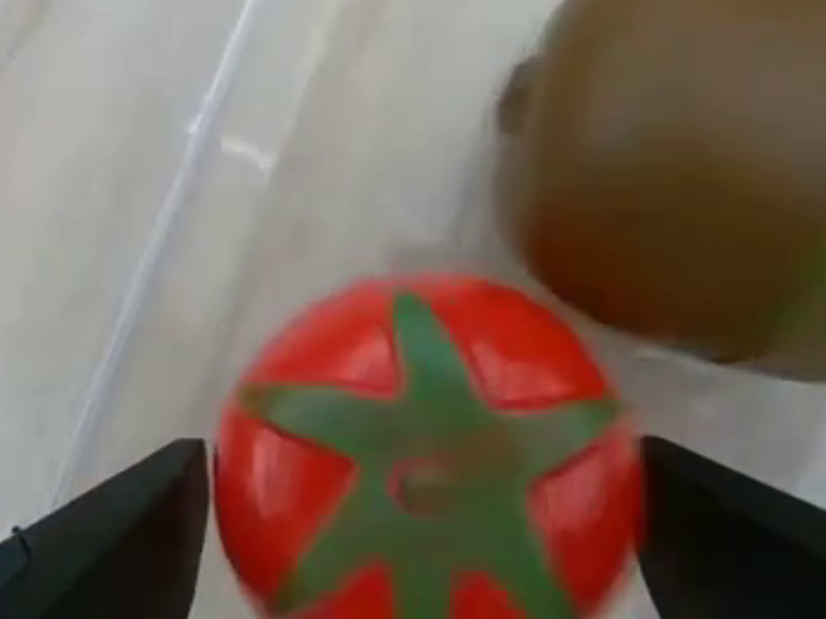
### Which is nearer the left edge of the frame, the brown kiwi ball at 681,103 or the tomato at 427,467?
The tomato.

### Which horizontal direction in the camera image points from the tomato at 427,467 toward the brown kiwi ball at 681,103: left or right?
Right.

